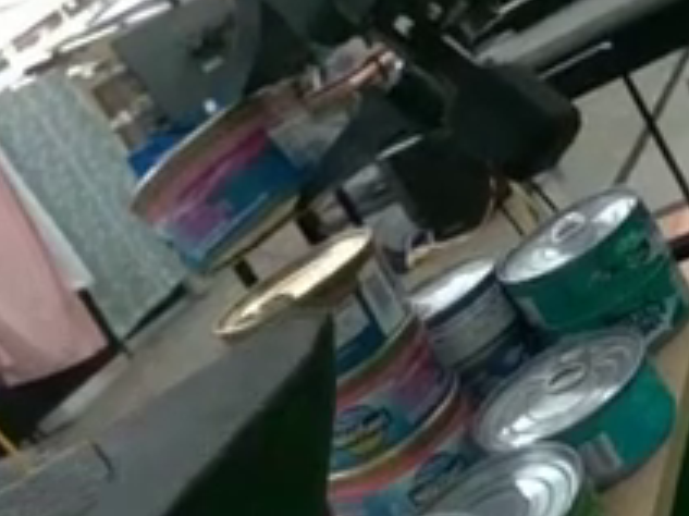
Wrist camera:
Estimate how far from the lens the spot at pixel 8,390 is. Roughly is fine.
approximately 565 cm
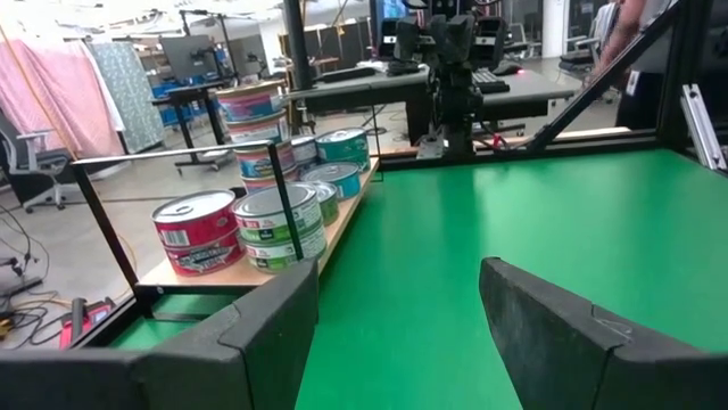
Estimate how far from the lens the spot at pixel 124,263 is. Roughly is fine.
approximately 38 cm
